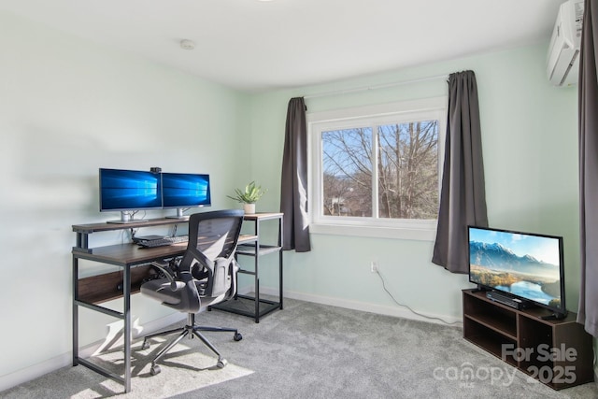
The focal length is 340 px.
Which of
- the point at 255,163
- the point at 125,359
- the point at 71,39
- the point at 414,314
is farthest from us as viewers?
the point at 255,163

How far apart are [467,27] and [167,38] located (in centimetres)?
220

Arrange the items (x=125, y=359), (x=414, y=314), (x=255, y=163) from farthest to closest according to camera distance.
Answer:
(x=255, y=163) → (x=414, y=314) → (x=125, y=359)

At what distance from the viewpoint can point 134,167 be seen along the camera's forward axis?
9.30ft

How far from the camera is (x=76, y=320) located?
7.76ft

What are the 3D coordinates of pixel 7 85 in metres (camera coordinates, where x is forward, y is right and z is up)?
(2.11, -1.83, 0.72)

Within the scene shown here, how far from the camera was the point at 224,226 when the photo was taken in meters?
2.40

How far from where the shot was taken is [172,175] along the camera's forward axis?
2916 millimetres

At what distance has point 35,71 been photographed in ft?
7.34

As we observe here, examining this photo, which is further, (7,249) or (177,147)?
(177,147)

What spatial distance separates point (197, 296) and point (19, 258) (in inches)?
45.7

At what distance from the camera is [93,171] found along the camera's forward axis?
2.55m

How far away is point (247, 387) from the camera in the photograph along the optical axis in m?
2.09

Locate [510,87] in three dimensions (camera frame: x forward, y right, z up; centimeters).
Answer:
(279, 176, 93)

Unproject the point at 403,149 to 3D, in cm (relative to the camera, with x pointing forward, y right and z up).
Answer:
(336, 104, 50)

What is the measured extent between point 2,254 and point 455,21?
3320 millimetres

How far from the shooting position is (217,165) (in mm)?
3680

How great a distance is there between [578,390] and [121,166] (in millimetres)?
3521

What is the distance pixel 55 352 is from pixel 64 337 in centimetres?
10

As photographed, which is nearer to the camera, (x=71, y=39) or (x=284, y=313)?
(x=71, y=39)

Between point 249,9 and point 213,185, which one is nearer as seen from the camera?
point 249,9

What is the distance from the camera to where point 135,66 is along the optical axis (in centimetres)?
284

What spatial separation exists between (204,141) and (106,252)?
1.60m
